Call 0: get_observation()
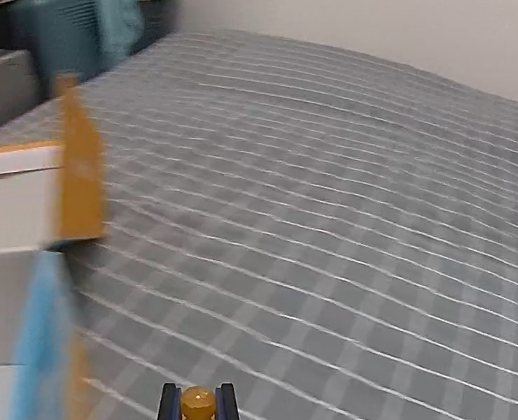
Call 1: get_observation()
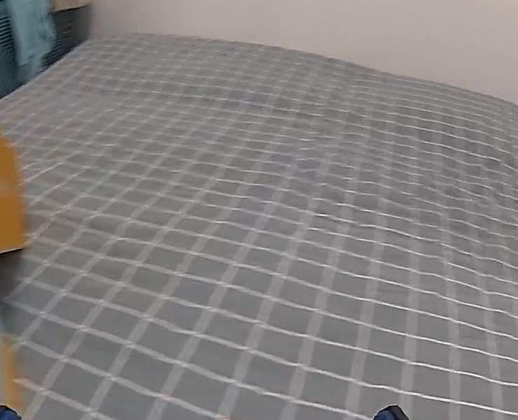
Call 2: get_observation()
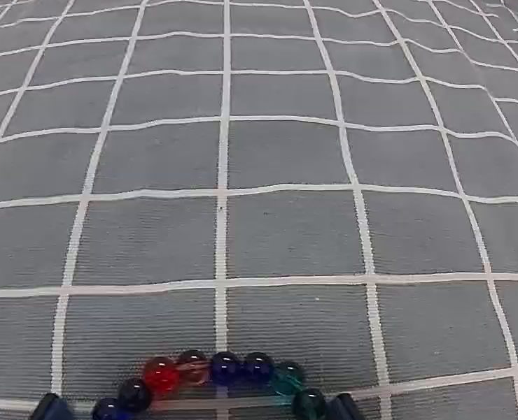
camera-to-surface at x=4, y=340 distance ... 11.3 cm
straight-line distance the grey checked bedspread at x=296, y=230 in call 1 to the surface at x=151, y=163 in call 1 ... 26.3 cm
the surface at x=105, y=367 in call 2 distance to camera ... 11.3 cm
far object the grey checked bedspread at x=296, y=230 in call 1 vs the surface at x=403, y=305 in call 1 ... the grey checked bedspread at x=296, y=230 in call 1
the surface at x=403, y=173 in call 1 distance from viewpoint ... 70.4 cm
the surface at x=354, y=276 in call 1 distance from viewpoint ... 47.5 cm
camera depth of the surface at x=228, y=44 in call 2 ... 21.1 cm
